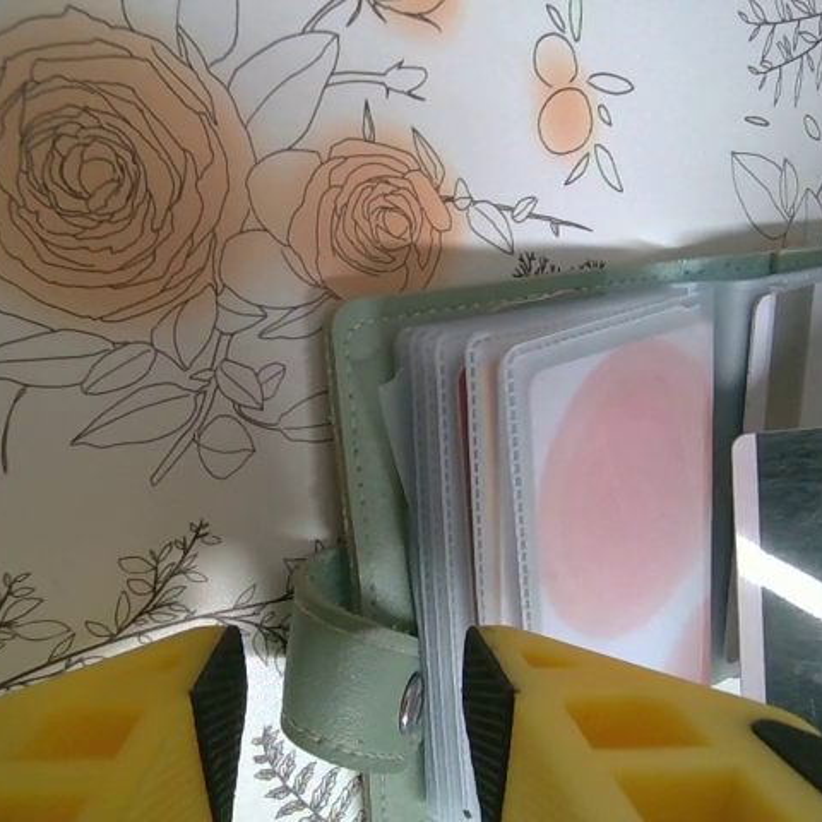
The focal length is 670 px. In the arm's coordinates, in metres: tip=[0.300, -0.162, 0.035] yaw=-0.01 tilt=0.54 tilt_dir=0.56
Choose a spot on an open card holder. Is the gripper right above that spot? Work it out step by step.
Open card holder: at (362, 480)
Where the gripper would land: (329, 631)
Gap right in the picture ≈ 0.012 m
Gap up in the picture ≈ 0.019 m
Picture right, in the arm's axes = (cos(yaw), sin(yaw)) = (cos(-0.01), sin(-0.01)) = (1.000, -0.010)
Picture up, in the arm's axes = (-sin(yaw), cos(yaw)) = (0.010, 1.000)
Move = gap right · picture right + gap up · picture up = 0.012 · (1.000, -0.010) + 0.019 · (0.010, 1.000) = (0.012, 0.019) m
Goal = tip + move = (0.300, -0.162) + (0.012, 0.019) = (0.312, -0.143) m
Length of the move = √(0.012² + 0.019²) = 0.022 m
Lined up (within 0.02 m)? 0.022 ≥ 0.02, so no
